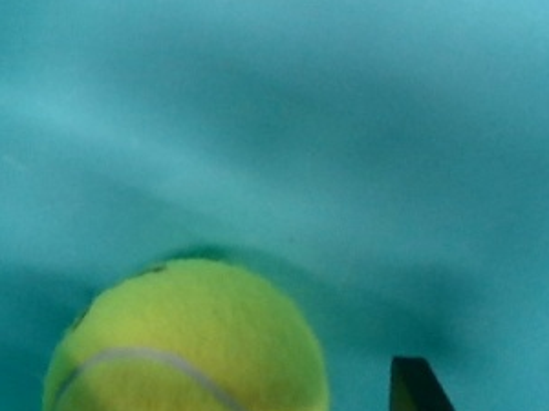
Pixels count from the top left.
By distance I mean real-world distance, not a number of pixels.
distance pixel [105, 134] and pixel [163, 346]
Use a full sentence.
The 3D distance between pixel [105, 134] and pixel [163, 346] comes to 5.9 cm.

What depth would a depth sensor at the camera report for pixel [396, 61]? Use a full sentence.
In this image, the depth of pixel [396, 61] is roughly 17.7 cm.

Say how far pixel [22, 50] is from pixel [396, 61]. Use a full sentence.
The distance from pixel [22, 50] to pixel [396, 61] is 9.5 cm.

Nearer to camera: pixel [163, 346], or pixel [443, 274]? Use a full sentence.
Comparing pixel [163, 346] and pixel [443, 274], the smaller distance from the camera belongs to pixel [163, 346].

